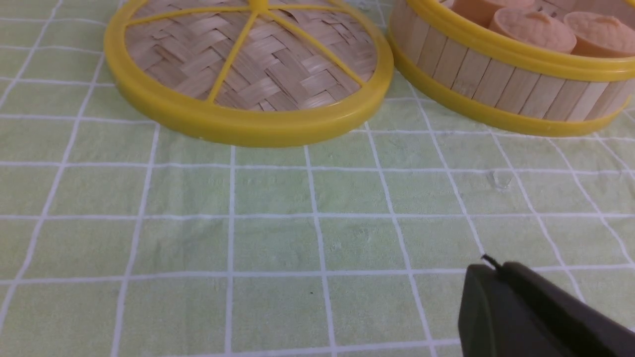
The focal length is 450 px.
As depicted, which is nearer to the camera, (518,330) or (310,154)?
(518,330)

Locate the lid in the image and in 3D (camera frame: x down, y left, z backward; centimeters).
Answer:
(247, 64), at (-8.2, 5.0, -30.9)

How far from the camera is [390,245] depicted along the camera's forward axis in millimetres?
255

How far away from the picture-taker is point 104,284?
0.694 feet

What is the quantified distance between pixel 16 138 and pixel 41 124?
0.017 m

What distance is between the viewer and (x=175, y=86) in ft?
0.960

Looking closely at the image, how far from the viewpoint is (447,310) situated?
0.758 ft

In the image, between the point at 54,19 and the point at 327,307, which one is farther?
the point at 54,19

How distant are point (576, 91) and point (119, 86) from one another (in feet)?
1.042

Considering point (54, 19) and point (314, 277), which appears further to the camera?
point (54, 19)

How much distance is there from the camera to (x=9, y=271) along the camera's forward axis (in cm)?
20.9

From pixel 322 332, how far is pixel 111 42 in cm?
24.9

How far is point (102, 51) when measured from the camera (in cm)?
33.7

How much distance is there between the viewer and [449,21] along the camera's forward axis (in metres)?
0.324

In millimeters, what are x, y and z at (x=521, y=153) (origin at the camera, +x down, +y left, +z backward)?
(-22, -148, -331)

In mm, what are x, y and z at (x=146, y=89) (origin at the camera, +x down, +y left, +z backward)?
(-61, 111, -289)

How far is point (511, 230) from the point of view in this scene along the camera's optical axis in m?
0.277

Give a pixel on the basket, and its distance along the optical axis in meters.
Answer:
[500, 74], 0.321 meters

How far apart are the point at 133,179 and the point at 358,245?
0.440 feet
